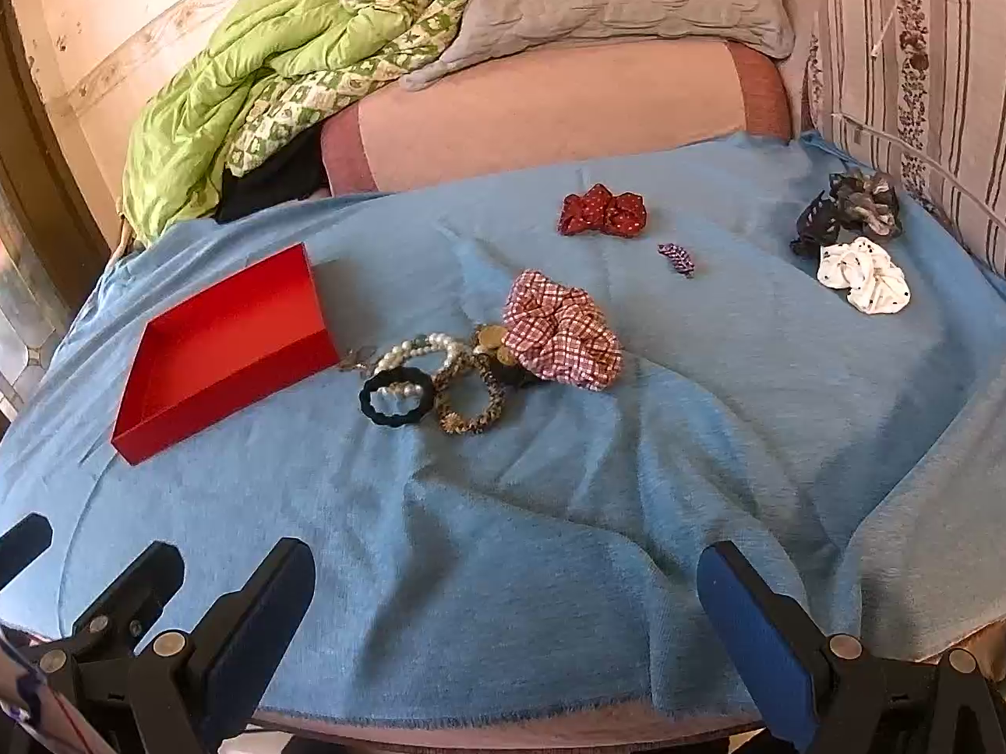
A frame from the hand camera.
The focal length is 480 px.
Prompt: Judging by the image, which way, down or up, should the red tray at pixel column 252, row 335 go to reach the blue cloth at pixel column 905, row 489?
Response: Down.

Prompt: Horizontal direction for moving the blue cloth at pixel column 905, row 489 to the red-and-white plaid scrunchie at pixel column 559, row 338? (left/right)
Response: Left.

Prompt: From the camera's view, does the blue cloth at pixel column 905, row 489 sit to the right or to the left of the black scrunchie at pixel column 404, row 373?
Response: Right.

